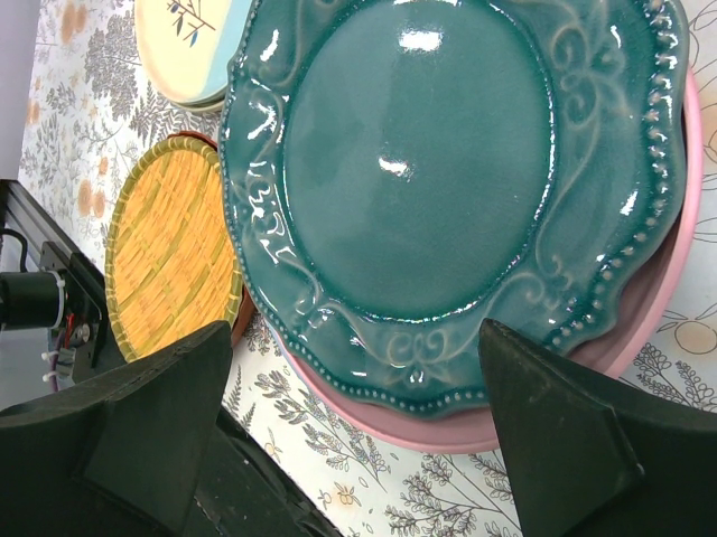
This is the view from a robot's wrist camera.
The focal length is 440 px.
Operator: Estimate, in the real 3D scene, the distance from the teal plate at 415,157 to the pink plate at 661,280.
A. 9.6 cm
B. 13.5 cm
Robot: A. 9.6 cm
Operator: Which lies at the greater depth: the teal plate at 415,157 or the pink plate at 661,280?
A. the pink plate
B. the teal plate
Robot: B. the teal plate
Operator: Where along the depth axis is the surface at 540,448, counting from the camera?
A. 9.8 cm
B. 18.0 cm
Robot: A. 9.8 cm
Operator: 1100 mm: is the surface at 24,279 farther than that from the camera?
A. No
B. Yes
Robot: A. No
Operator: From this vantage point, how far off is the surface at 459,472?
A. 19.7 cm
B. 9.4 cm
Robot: A. 19.7 cm
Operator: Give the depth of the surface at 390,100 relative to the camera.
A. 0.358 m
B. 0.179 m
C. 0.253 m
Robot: B. 0.179 m
